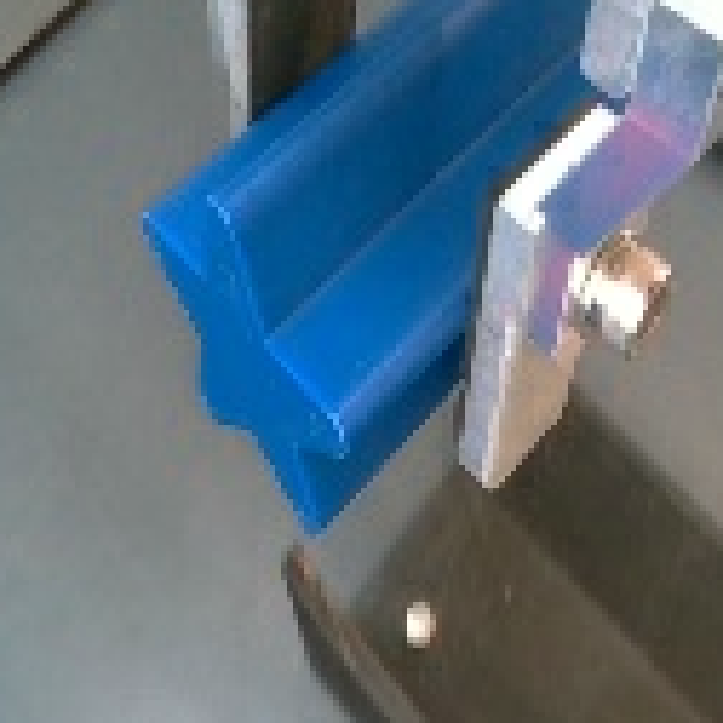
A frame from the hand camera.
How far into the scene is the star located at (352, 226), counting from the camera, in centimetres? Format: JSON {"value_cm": 13.8}
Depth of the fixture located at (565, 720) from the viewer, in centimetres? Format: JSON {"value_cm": 28.4}
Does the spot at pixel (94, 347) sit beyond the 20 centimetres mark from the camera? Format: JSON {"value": true}
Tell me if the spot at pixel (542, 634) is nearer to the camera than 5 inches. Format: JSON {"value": false}
